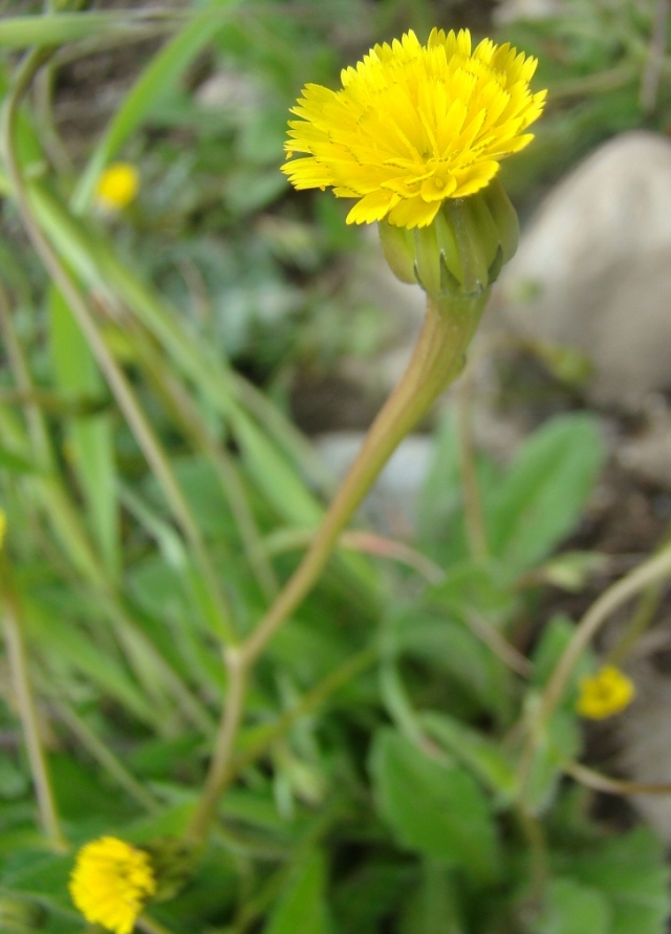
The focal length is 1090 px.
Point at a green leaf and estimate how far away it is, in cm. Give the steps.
Pixel: (87, 429)
Edges: (53, 288), (116, 571)
Span in pixels = √((116 − 53)² + (571 − 288)²) = 290 px
Actual span ≈ 4.2 cm
Distance = focal length × actual span / span in pixels = 1090 × 4.2 / 290 = 15.8 cm
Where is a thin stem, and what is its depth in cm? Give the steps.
Pixel: (346, 502)
Edges: (187, 833), (468, 297)
Span in pixels = √((468 − 187)² + (833 − 297)²) = 605 px
Actual span ≈ 5.3 cm
Distance = focal length × actual span / span in pixels = 1090 × 5.3 / 605 = 9.5 cm
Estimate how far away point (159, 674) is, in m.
0.16
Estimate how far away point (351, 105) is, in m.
0.08
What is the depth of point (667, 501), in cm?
19.3
